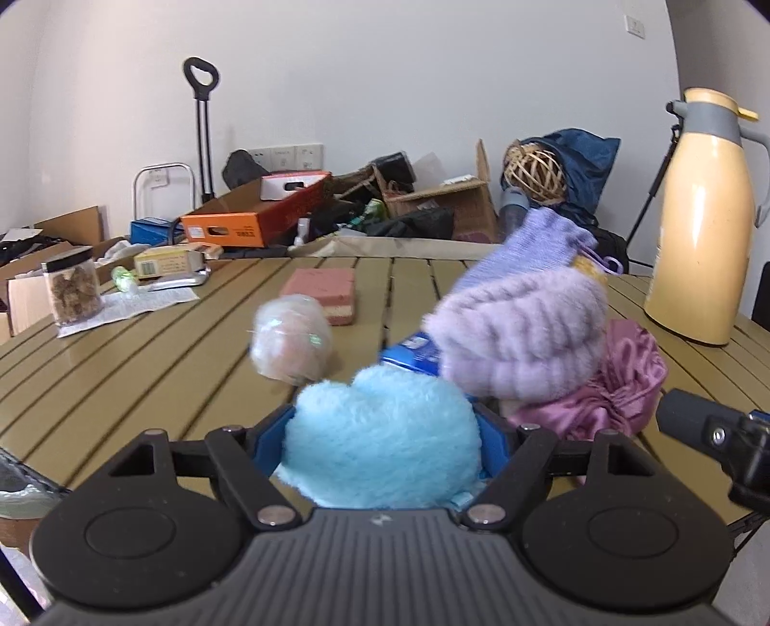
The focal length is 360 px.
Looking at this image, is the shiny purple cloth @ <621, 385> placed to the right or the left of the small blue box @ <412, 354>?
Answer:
Right
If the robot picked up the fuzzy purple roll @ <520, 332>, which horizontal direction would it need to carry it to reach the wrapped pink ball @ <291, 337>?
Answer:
Left
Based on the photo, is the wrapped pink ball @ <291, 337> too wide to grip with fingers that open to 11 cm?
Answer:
No
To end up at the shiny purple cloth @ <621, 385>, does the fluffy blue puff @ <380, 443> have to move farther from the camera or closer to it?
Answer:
Farther
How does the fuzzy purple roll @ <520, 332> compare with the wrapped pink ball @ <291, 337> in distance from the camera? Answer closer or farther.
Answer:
Closer
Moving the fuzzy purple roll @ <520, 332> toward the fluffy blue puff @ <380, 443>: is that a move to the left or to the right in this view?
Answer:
Left
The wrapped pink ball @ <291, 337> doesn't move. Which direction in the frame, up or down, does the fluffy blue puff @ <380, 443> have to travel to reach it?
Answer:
Up
